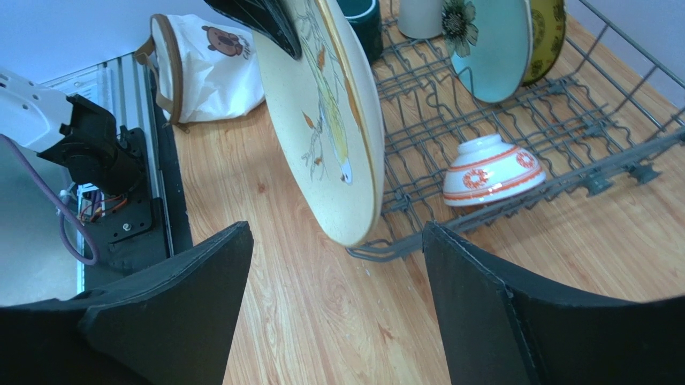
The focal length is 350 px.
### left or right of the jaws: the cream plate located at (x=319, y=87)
Left, as far as I can tell.

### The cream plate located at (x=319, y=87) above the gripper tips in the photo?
Yes.

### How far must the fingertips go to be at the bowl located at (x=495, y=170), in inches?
Approximately 10.6 inches.

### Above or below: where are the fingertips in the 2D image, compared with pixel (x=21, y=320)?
In the 2D image, the fingertips are above pixel (x=21, y=320).

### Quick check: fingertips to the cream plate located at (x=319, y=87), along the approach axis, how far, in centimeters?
Approximately 13.4 centimeters.

